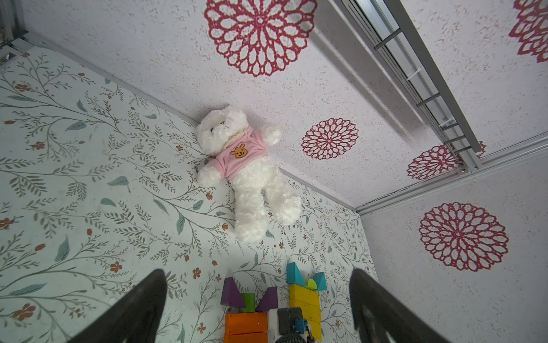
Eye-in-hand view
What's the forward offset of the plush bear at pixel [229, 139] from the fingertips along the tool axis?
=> Still 36.2 cm.
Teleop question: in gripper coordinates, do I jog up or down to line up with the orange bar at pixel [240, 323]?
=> In the gripper's own frame, pointing straight at the orange bar at pixel [240, 323] requires the gripper to move down.
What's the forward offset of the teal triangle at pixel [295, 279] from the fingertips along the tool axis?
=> Still 22.8 cm.
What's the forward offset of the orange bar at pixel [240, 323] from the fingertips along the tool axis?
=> Still 13.0 cm.
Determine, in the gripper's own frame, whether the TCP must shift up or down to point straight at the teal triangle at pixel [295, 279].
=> The gripper should go down.
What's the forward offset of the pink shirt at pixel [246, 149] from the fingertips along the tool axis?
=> Still 35.6 cm.
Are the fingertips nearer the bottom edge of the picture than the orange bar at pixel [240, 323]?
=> No.
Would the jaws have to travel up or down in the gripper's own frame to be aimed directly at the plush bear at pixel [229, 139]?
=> Move down.
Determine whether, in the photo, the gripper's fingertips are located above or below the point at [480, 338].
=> The gripper's fingertips appear above the point at [480, 338] in the photo.
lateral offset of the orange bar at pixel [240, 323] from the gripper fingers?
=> Close to 3.6 cm to the left.
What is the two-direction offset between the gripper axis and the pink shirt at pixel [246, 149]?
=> Move the gripper 3.4 cm to the left and 7.3 cm down.
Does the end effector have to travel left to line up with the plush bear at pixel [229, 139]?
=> Yes
